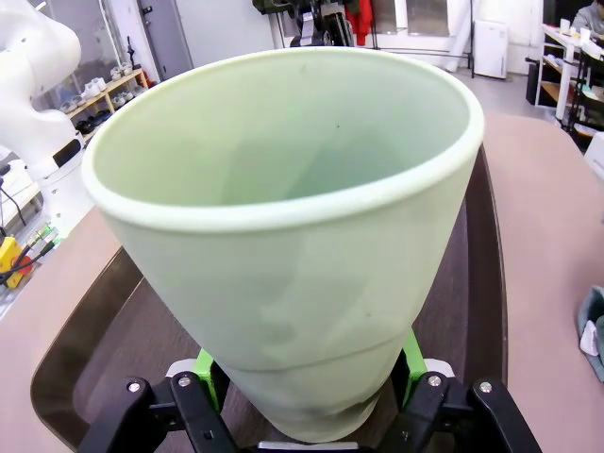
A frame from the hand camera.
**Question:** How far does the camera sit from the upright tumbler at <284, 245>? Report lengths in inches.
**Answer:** 2 inches

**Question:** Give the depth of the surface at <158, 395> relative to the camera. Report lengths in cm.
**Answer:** 9 centimetres

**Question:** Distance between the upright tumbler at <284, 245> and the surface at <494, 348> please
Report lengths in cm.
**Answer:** 16 centimetres

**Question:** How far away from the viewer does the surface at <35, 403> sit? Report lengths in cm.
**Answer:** 16 centimetres

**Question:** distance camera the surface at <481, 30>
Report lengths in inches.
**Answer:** 100 inches

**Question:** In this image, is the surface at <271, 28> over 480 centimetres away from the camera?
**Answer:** no

